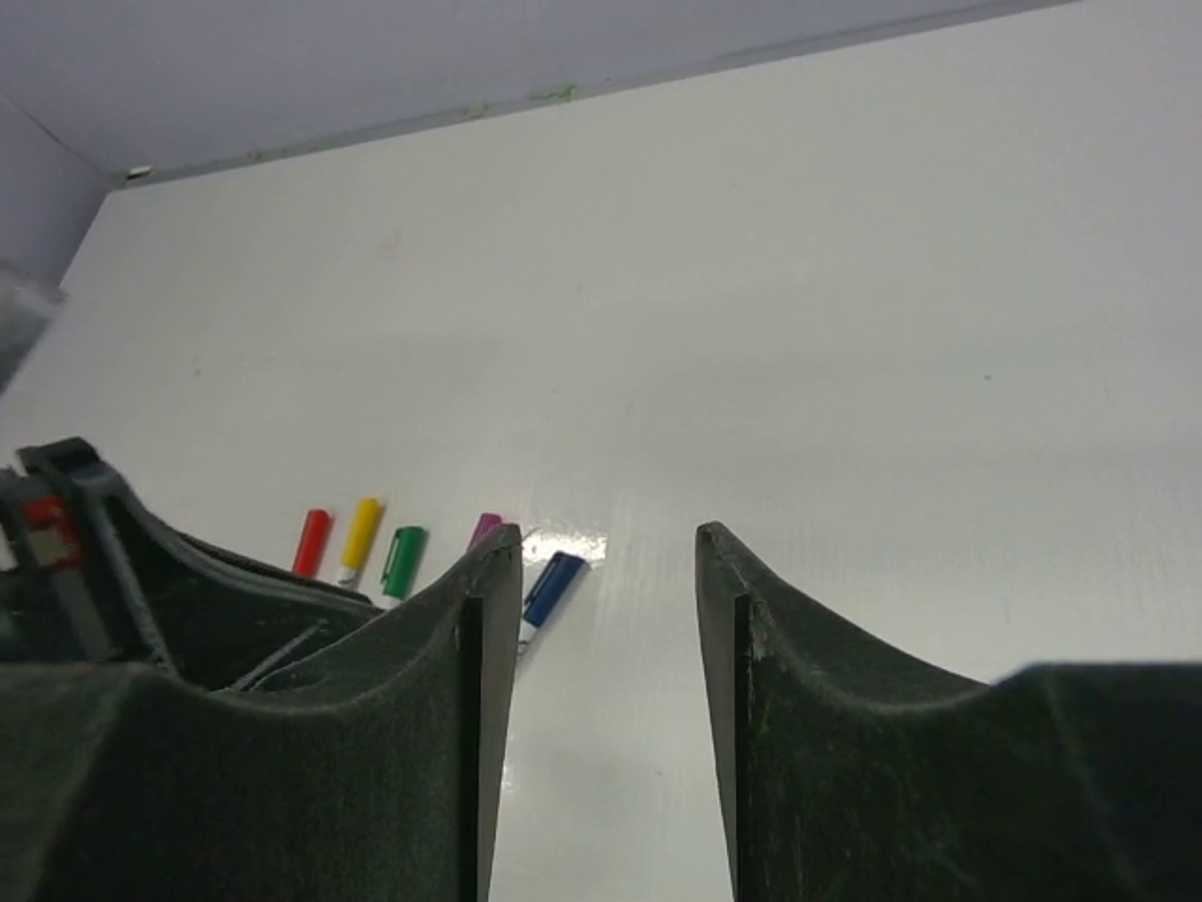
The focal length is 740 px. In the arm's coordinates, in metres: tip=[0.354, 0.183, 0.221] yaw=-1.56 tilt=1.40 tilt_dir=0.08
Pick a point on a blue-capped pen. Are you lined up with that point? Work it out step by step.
Blue-capped pen: pixel (560, 572)
Where the gripper would land if lowered vertically: (777, 708)
Gap right in the picture ≈ -0.100 m
Gap up in the picture ≈ 0.071 m
Picture right, in the arm's axes = (cos(yaw), sin(yaw)) = (cos(-1.56), sin(-1.56)) = (0.011, -1.000)
Picture up, in the arm's axes = (-sin(yaw), cos(yaw)) = (1.000, 0.011)
Move = gap right * picture right + gap up * picture up = -0.100 * (0.011, -1.000) + 0.071 * (1.000, 0.011) = (0.070, 0.101) m
Target = tip + move = (0.354, 0.183) + (0.070, 0.101) = (0.424, 0.284) m
Length of the move = sqrt(0.070^2 + 0.101^2) = 0.123 m
Lined up (within 0.02 m)? 0.123 >= 0.02, so no
